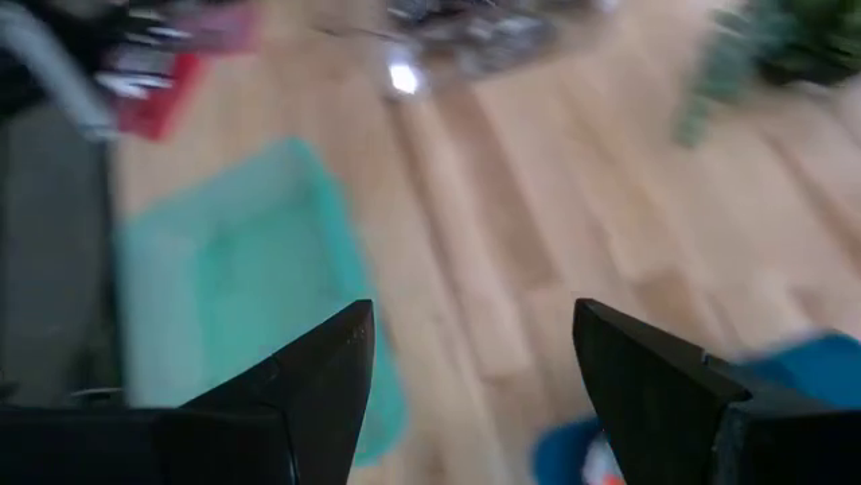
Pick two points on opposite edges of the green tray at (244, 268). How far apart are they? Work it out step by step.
Physical size: about 25.2 cm
Opposite edges: (123, 328), (346, 210)
Size in pixels = sqrt((346 - 123)^2 + (328 - 210)^2) = 252 px
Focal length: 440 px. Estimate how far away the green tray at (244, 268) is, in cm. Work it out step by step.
Distance from the camera = focal length * physical size / size in pixels = 440 * 25.2 / 252 = 44.0 cm
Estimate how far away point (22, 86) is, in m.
0.56
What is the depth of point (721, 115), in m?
0.34
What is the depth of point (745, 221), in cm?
31.4
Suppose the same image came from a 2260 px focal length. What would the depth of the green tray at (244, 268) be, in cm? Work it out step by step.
Distance from the camera = focal length * physical size / size in pixels = 2260 * 25.2 / 252 = 226.0 cm
